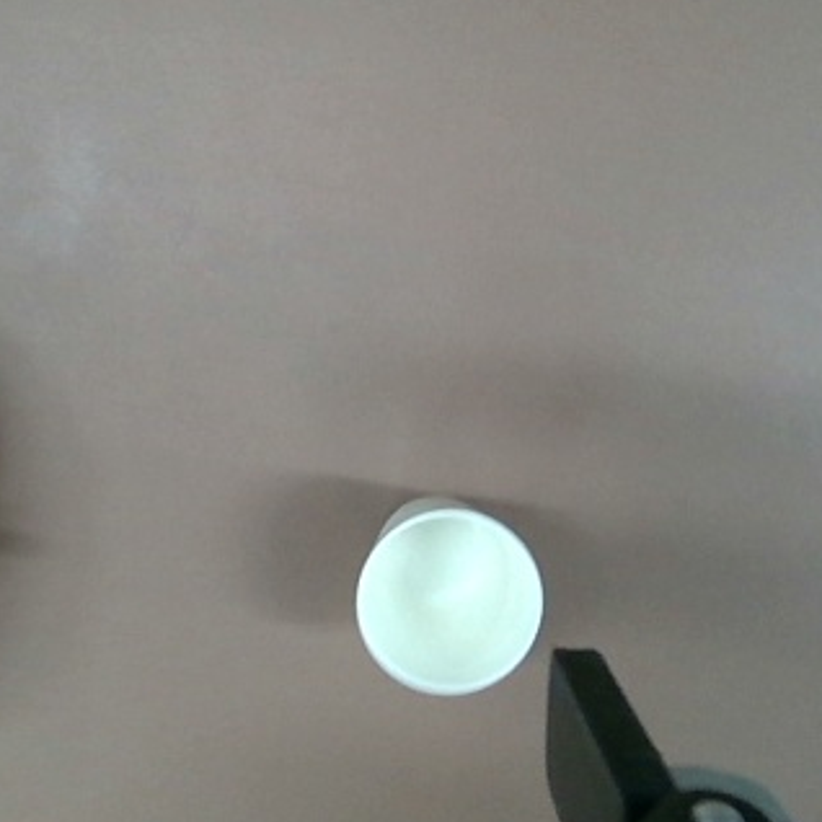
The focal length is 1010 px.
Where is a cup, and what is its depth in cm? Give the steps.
Location: (448, 603)
Edge pixels: (407, 686), (491, 517)
Size in pixels = √((491 - 407)² + (686 - 517)²) = 189 px
True size ≈ 7.9 cm
Distance from the camera = focal length · true size / size in pixels = 1010 · 7.9 / 189 = 42.2 cm
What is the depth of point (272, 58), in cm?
49.5
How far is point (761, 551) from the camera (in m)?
0.493
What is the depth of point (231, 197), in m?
0.498
